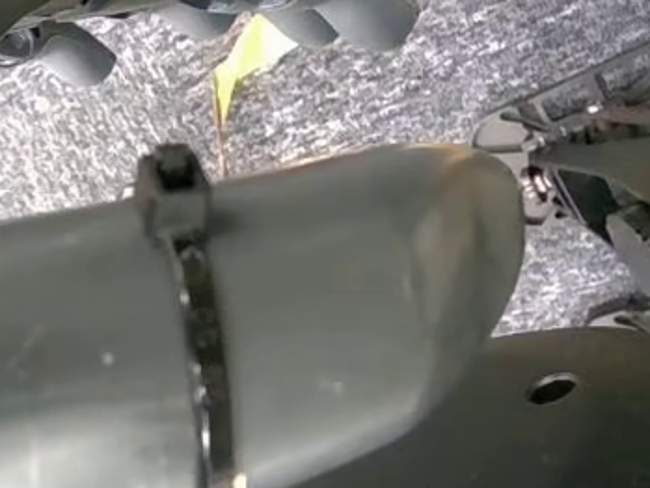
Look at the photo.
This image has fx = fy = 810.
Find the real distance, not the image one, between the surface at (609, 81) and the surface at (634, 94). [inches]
0.7 inches.
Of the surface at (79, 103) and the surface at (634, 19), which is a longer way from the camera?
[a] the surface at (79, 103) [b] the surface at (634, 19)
[a] the surface at (79, 103)
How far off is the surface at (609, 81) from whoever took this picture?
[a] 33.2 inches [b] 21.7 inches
[b] 21.7 inches
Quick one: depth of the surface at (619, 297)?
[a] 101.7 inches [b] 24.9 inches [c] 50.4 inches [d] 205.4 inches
[b] 24.9 inches
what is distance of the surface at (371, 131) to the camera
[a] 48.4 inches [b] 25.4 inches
[b] 25.4 inches
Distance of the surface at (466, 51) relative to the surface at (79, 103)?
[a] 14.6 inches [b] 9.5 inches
[a] 14.6 inches
